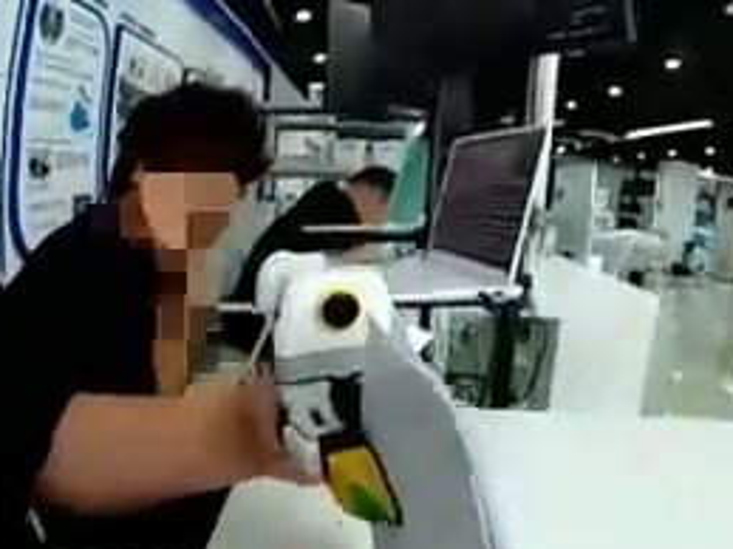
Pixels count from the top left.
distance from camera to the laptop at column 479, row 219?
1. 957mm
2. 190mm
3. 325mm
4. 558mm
1

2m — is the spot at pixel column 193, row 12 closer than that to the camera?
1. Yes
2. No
2

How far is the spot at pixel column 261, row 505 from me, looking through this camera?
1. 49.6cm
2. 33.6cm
1

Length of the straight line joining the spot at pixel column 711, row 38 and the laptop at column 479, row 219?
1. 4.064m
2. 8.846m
1

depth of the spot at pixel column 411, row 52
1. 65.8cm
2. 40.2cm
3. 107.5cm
3

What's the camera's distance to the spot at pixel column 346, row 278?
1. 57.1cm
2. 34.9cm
2

